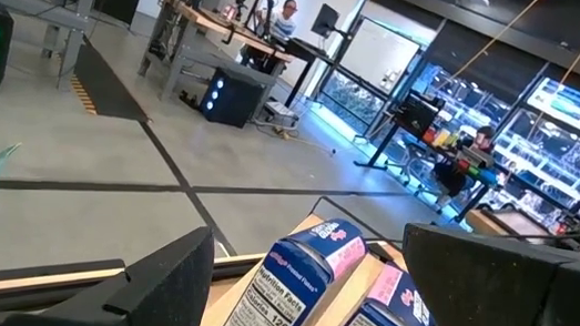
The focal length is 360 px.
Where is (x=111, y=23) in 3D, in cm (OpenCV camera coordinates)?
(-188.7, -146.8, 375.6)

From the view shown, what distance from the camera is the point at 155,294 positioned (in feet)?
0.22

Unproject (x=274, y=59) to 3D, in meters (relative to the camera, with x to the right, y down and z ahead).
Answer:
(-0.139, -0.897, 3.156)

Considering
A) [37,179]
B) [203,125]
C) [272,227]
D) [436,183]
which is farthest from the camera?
[436,183]

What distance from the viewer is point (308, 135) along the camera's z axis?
3.89 metres

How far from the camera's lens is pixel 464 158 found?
343.9cm

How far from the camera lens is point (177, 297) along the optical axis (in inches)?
3.03

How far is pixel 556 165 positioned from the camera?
330.4cm

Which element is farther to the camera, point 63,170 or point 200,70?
point 200,70

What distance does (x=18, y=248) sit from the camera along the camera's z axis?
1.16 meters

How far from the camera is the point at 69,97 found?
2.15 m

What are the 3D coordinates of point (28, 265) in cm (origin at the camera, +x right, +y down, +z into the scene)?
(-86.3, 33.8, 112.4)

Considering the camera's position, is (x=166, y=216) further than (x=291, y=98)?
No

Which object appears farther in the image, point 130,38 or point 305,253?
point 130,38

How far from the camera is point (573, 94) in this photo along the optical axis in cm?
330.4

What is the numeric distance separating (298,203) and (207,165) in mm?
666

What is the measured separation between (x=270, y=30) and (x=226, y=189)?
1590 millimetres

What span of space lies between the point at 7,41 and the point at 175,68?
100.1 centimetres

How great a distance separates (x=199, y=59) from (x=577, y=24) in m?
3.34

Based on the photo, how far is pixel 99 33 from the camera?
335.5 cm

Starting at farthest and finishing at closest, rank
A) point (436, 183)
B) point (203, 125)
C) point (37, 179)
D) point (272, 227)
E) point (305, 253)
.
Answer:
1. point (436, 183)
2. point (203, 125)
3. point (272, 227)
4. point (37, 179)
5. point (305, 253)

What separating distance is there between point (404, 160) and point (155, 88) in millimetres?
2557

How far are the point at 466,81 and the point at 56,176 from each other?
368.0cm
